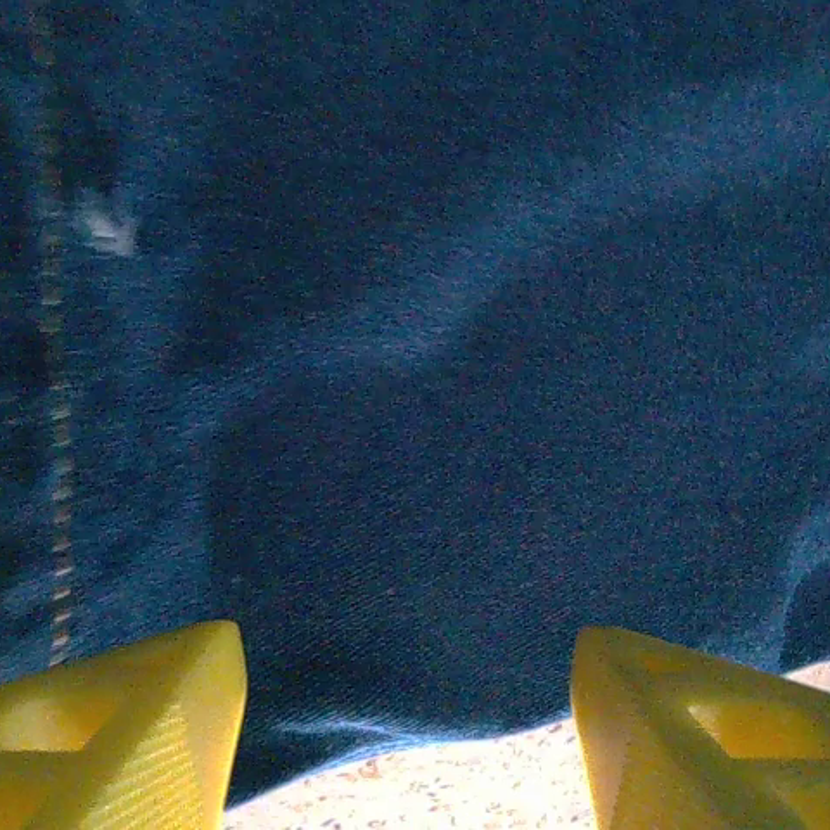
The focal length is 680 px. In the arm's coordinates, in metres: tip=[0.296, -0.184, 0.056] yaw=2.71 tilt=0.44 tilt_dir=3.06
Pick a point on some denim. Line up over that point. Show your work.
Denim: at (455, 336)
Going straight down, the gripper lands at: (319, 529)
Offset right in the picture ≈ 0.029 m
Offset up in the picture ≈ 0.034 m
Picture right, in the arm's axes = (cos(yaw), sin(yaw)) = (cos(2.71), sin(2.71)) = (-0.908, 0.418)
Picture up, in the arm's axes = (-sin(yaw), cos(yaw)) = (-0.418, -0.908)
Move = offset right · picture right + offset up · picture up = 0.029 · (-0.908, 0.418) + 0.034 · (-0.418, -0.908) = (-0.041, -0.019) m
New position = tip + move = (0.296, -0.184) + (-0.041, -0.019) = (0.255, -0.203) m
Distance to move = √((-0.041)² + (-0.019)²) = 0.045 m
Lined up before the move (within 0.02 m)? 0.045 ≥ 0.02, so no
